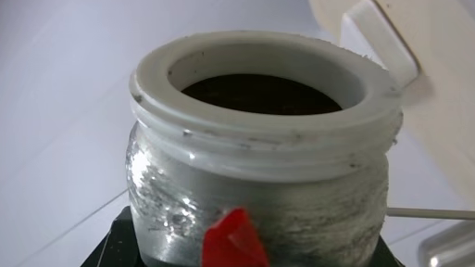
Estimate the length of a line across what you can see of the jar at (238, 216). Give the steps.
Actual size ≈ 4.3 cm
Opposite edges: (131, 216), (384, 216)
Size in pixels = 384 - 131 = 253 px
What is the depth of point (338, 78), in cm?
6.2
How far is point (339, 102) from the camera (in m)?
0.06
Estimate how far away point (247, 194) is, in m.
0.05
